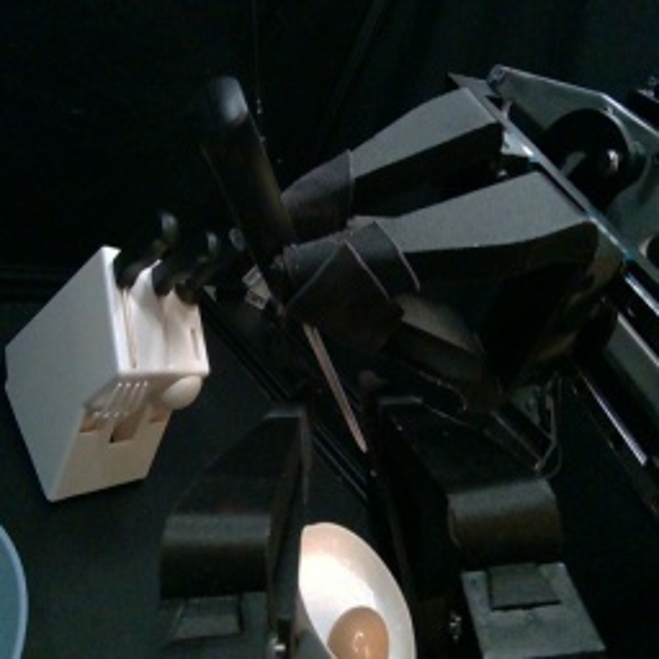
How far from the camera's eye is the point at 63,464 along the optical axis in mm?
235

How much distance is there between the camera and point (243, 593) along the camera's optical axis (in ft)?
0.226

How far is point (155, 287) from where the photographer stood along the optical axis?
0.753 feet

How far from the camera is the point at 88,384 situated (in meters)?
0.222

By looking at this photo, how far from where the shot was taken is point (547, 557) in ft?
0.236

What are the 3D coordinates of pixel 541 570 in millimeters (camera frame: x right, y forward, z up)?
(38, 71, -32)

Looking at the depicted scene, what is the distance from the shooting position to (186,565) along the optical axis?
69 mm

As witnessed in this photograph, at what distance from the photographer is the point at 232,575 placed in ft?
0.226

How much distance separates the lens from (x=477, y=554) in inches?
2.79

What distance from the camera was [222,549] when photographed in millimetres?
70
